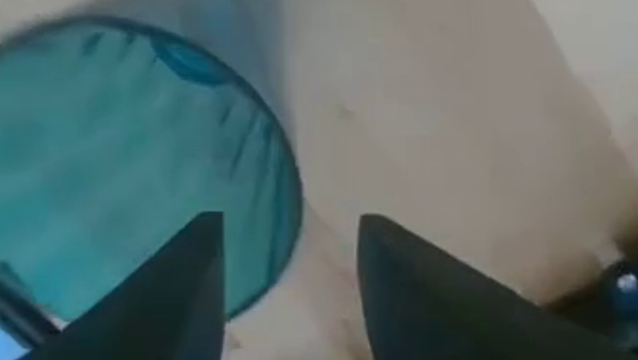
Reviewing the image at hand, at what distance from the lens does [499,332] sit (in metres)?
0.072

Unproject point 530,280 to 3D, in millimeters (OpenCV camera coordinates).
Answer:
(113, 54, 354)

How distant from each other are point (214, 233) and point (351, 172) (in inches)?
9.09

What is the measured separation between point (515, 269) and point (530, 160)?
0.217 feet

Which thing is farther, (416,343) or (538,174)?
(538,174)

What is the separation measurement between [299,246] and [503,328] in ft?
0.908

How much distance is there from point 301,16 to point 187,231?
0.676 ft

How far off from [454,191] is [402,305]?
241 mm

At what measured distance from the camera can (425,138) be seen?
0.312 m

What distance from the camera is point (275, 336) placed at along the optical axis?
1.254 ft

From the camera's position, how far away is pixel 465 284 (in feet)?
0.273

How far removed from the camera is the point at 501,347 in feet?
0.229

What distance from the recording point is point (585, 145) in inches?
12.30

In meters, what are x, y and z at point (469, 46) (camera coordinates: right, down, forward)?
(0.067, -0.061, 0.288)

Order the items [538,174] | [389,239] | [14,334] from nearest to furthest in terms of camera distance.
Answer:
[389,239]
[538,174]
[14,334]

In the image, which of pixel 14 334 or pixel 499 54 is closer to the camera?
pixel 499 54

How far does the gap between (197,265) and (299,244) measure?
0.267 m

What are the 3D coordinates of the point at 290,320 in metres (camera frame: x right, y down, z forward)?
(-0.018, 0.083, 0.375)

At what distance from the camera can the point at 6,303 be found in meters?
0.378

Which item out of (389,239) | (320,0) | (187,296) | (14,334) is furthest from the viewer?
(14,334)

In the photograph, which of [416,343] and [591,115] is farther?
[591,115]

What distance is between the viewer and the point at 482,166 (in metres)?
0.319

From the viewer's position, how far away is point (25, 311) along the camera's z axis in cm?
38.3
